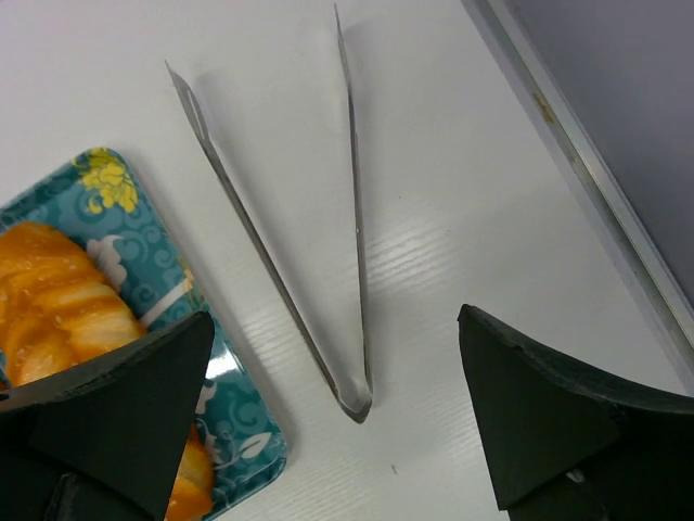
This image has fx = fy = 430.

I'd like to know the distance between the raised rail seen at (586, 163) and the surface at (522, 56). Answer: 9.2 cm.
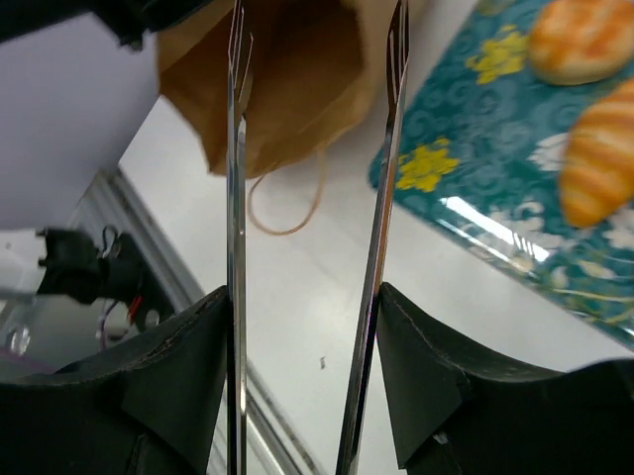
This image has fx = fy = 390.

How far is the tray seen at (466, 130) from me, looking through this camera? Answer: 38.1 cm.
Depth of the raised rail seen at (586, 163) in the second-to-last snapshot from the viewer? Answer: 30.4 cm.
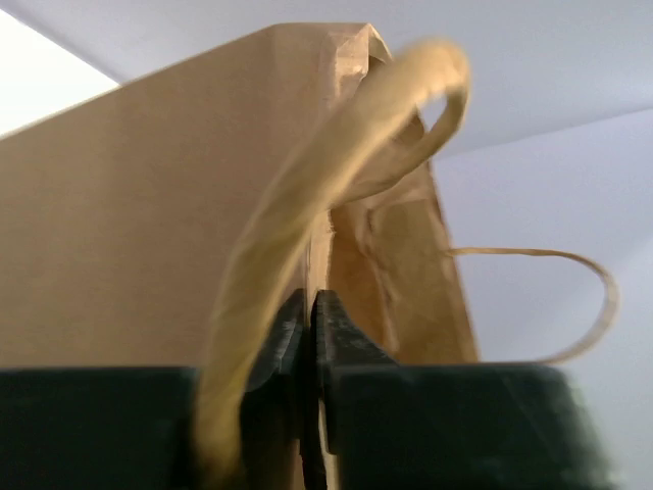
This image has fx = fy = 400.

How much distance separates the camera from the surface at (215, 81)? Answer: 18.1 cm.
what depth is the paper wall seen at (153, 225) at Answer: 17.4 cm.
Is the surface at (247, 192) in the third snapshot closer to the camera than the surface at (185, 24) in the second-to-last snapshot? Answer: Yes.
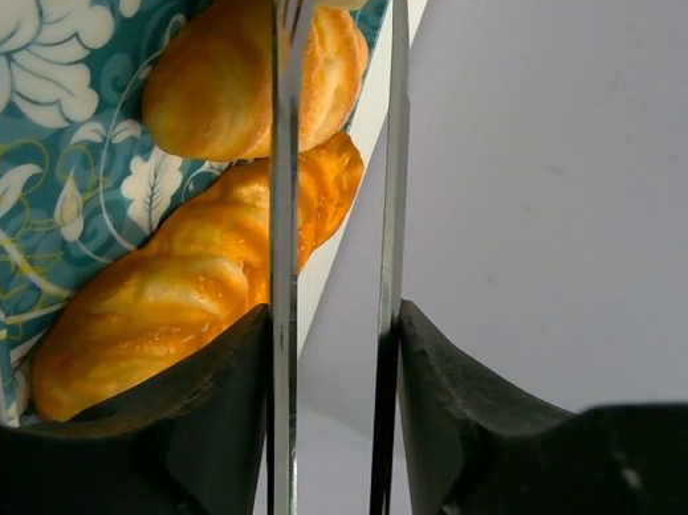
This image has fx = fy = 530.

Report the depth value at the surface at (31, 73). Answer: 12.9 cm.
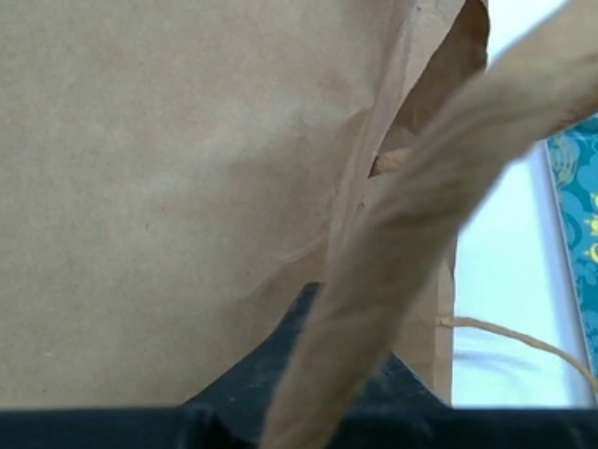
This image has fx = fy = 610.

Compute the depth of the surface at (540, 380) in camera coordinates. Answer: 33.2 cm.
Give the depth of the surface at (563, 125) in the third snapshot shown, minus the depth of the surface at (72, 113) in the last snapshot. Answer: 60.7 cm.
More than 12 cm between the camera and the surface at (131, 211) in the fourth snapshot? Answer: Yes.
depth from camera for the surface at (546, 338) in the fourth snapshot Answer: 55.6 cm.
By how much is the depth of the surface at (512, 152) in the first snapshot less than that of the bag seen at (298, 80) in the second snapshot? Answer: 18.0 cm.
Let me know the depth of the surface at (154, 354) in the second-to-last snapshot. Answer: 18.8 cm.
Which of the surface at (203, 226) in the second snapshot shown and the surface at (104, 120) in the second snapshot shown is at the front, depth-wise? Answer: The surface at (203, 226) in the second snapshot shown.
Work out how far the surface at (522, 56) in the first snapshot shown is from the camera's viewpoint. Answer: 31.5 cm.
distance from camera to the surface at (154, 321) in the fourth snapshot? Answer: 18.7 cm.
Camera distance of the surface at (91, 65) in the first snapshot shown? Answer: 32.7 cm.
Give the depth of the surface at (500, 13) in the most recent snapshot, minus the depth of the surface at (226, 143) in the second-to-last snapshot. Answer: 28.3 cm.
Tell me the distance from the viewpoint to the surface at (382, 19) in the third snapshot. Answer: 43.4 cm.
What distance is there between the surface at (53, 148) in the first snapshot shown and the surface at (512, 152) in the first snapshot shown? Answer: 34.0 cm.
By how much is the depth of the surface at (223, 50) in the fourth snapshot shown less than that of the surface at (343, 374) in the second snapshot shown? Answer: 23.2 cm.
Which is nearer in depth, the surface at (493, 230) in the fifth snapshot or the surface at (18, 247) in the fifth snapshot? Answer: The surface at (18, 247) in the fifth snapshot.
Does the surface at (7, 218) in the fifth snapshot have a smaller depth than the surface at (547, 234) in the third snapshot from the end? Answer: Yes.
